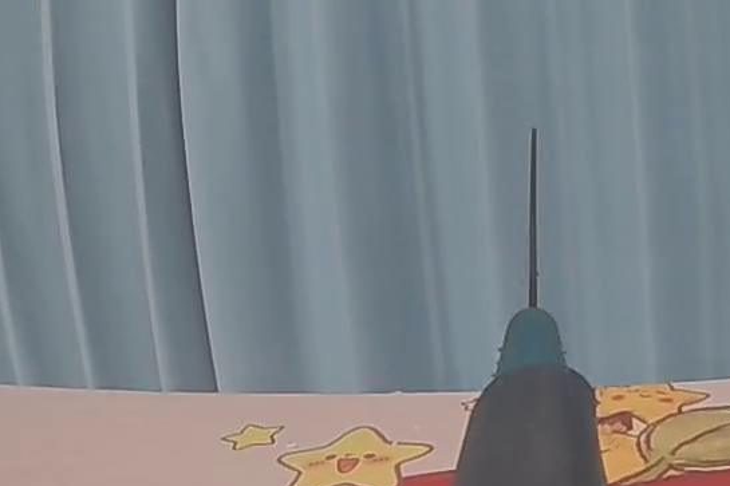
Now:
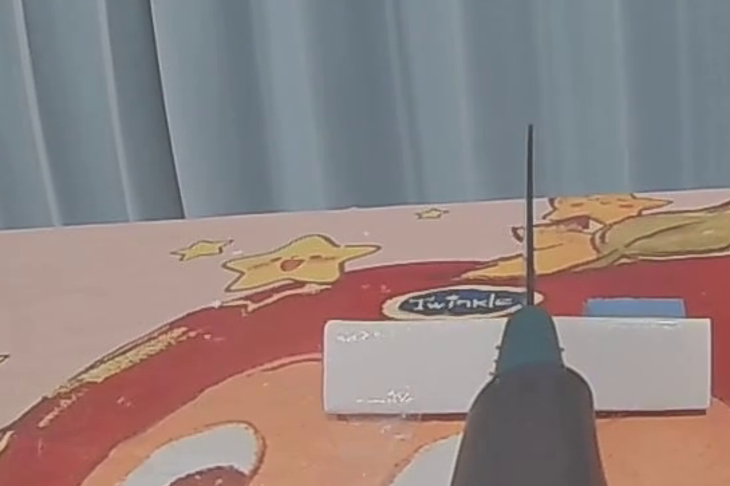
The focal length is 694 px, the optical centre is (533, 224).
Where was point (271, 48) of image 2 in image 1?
[300, 193]
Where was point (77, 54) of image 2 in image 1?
[107, 187]
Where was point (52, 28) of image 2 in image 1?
[83, 160]
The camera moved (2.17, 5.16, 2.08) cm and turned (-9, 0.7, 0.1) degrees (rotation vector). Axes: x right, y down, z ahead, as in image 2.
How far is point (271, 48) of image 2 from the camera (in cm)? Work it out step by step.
Match in image 1: (300, 193)
Lens distortion: too large to triangulate
Estimated depth ≈ 90.7 cm
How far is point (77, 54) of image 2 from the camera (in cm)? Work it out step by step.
Match in image 1: (107, 187)
Lens distortion: too large to triangulate
Estimated depth ≈ 92.2 cm
